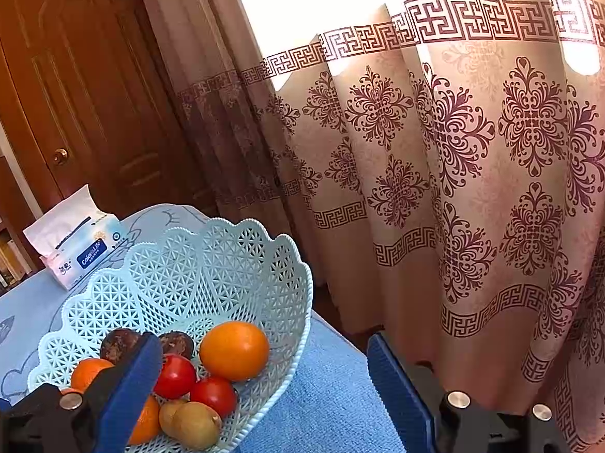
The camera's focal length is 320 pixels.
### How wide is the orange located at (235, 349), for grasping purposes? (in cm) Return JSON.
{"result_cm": 4.1}

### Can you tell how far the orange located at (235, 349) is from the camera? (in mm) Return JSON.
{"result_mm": 174}

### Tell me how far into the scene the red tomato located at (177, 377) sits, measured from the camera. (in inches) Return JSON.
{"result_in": 6.6}

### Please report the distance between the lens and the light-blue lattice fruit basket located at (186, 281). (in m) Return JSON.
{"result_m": 0.271}

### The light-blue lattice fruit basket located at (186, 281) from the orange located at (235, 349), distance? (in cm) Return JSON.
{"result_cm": 11.4}

